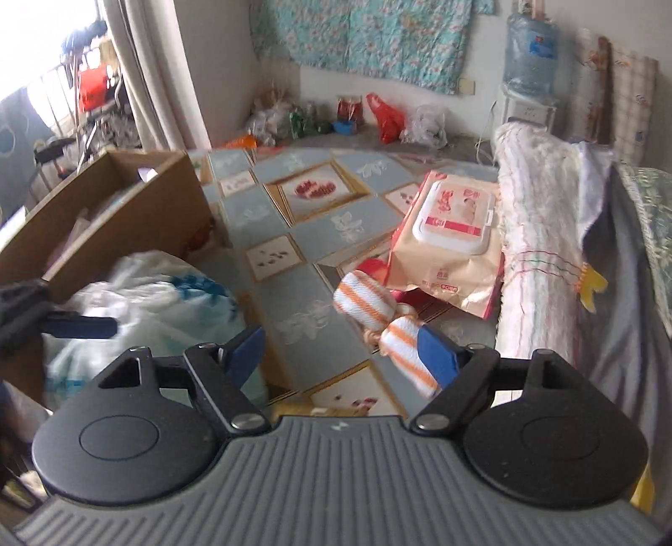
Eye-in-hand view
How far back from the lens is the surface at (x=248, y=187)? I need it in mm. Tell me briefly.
It's about 520 millimeters away.
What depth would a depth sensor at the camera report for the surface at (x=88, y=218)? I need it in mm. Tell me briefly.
Approximately 429 millimeters.
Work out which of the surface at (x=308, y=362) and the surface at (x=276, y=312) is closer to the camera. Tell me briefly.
Closer: the surface at (x=308, y=362)
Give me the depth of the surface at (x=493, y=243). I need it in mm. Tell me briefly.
Depth: 299 millimeters.
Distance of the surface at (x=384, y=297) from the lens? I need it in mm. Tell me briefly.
It's roughly 273 millimeters from the lens.
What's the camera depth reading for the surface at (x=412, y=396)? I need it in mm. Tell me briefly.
Roughly 252 millimeters from the viewpoint.
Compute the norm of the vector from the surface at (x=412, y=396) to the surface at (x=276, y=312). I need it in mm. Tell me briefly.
That's roughly 167 millimeters.
